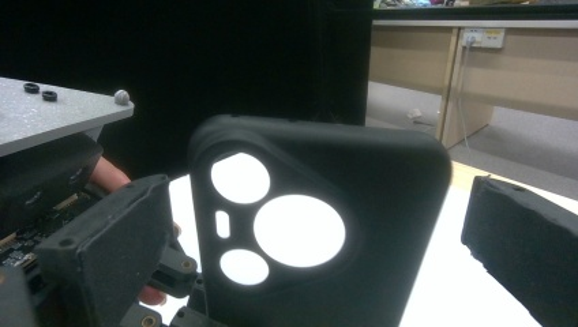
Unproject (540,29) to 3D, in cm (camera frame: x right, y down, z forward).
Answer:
(100.8, -54.0, 118.2)

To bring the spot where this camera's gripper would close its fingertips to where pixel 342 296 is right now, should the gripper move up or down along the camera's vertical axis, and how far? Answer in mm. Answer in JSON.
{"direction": "down", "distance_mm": 32}

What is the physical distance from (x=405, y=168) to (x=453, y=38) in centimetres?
167.3

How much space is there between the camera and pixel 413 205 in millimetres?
68

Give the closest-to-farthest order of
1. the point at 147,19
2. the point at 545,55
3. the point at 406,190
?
1. the point at 406,190
2. the point at 147,19
3. the point at 545,55

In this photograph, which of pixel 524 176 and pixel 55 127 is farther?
pixel 524 176

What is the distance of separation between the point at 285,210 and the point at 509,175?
1793 mm

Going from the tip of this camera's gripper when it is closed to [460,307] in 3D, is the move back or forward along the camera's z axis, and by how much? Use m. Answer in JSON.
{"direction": "forward", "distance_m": 0.132}

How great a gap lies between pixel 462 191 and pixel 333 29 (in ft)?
3.985

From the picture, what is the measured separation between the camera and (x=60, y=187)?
3.90 inches

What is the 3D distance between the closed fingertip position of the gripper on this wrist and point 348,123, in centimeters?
150.5

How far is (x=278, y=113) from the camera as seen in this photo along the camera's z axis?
1.544m

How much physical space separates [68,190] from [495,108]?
249.5 centimetres

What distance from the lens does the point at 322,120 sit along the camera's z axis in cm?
161.6

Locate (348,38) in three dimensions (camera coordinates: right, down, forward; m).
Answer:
(0.272, -0.574, 1.357)

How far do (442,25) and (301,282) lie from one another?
1708mm

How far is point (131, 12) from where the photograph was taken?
0.924 meters

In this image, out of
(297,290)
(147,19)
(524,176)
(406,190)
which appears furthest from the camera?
(524,176)

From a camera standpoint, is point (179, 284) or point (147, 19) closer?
point (179, 284)

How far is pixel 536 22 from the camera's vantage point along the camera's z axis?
1180mm

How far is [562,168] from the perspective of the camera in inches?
58.37

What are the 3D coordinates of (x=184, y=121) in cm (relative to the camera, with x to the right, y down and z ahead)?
(-40.5, -16.3, 115.0)

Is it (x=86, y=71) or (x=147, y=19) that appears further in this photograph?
(x=147, y=19)

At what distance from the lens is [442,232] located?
318 millimetres

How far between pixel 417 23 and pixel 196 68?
115.5 cm

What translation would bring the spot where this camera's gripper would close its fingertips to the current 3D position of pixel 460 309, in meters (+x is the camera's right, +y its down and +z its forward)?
(0.132, 0.114, 0.130)

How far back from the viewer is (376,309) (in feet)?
0.280
